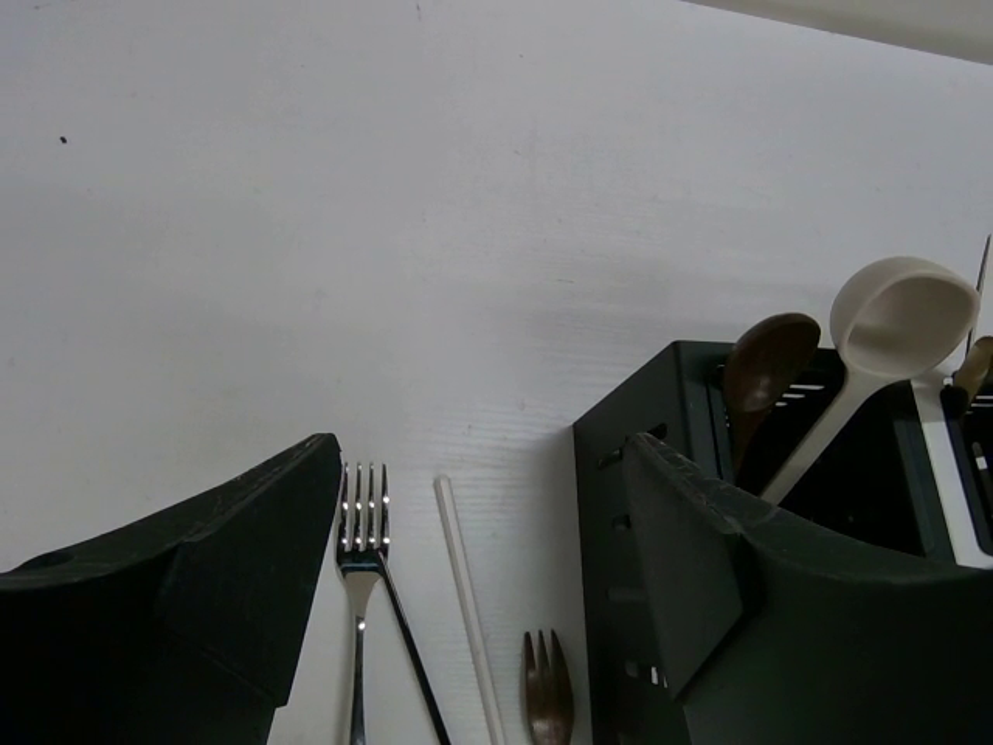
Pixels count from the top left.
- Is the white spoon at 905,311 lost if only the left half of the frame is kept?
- Yes.
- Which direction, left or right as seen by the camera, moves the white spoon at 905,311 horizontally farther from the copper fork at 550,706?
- Right.
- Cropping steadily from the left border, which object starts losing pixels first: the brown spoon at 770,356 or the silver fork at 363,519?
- The silver fork.
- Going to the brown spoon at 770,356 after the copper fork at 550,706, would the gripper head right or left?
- Right.
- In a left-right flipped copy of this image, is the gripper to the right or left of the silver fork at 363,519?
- Left.
